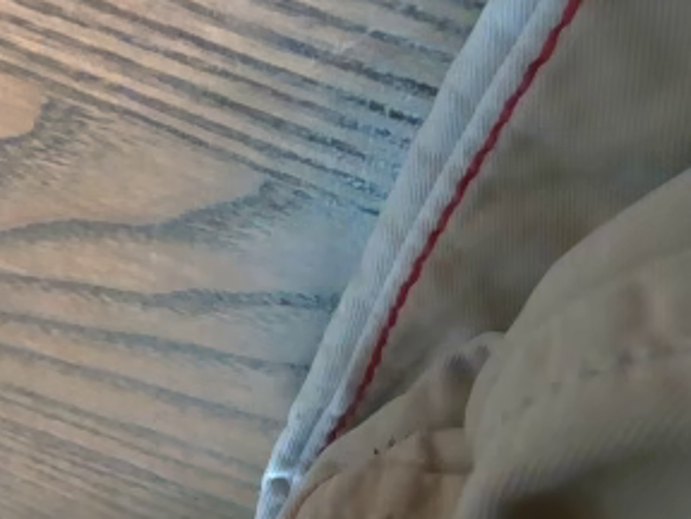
Say the depth of the spot at pixel (75,207). Answer in centimeters. Answer in a sentence.
Along the camera's viewing axis, the spot at pixel (75,207) is 10.9 centimeters out.

distance from the spot at pixel (545,8) to the spot at pixel (634,18), in centimeters? Answer in a sentence.
The spot at pixel (545,8) and the spot at pixel (634,18) are 0.7 centimeters apart.

The spot at pixel (17,337) vs the spot at pixel (634,436): is the first one farther from the camera? Reply YES or NO.
YES

